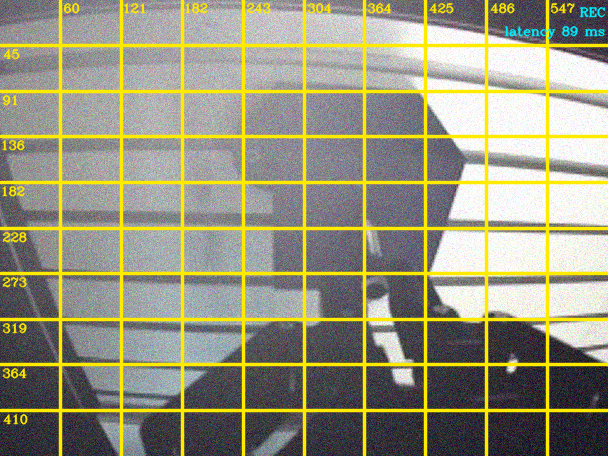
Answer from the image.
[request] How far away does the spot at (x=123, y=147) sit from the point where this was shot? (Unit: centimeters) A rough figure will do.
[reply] 24 centimetres
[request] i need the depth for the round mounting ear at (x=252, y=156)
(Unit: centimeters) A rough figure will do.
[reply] 23 centimetres
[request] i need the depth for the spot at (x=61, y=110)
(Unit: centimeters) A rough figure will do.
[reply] 22 centimetres
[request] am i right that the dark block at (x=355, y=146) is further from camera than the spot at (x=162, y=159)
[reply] Nope
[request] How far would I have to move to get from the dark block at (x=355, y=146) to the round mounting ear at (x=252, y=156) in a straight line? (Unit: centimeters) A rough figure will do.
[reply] 8 centimetres
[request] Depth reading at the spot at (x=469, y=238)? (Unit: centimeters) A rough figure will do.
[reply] 30 centimetres
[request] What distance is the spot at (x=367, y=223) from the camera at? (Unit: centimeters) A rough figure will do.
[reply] 19 centimetres
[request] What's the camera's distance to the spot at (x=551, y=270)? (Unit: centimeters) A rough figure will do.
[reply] 33 centimetres
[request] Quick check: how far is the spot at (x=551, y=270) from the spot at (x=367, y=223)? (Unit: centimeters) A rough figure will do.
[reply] 22 centimetres
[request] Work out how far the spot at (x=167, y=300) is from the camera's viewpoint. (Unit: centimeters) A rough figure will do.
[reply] 32 centimetres
